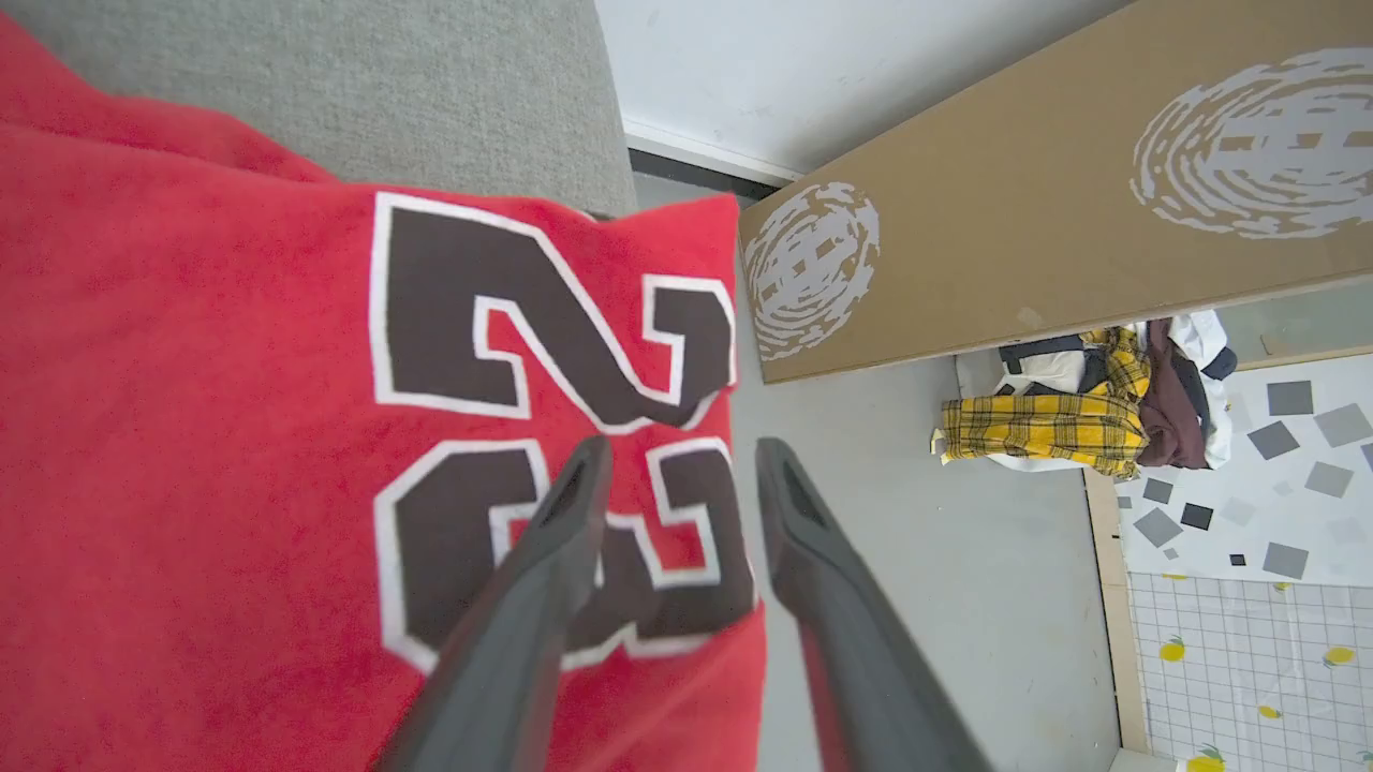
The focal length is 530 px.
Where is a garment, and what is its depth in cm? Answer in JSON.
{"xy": [1079, 427], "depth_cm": 79.4}
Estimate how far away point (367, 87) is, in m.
0.130
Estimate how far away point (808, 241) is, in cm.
67.1
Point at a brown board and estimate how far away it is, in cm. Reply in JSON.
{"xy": [1132, 186], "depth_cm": 41.9}
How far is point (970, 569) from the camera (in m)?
0.982
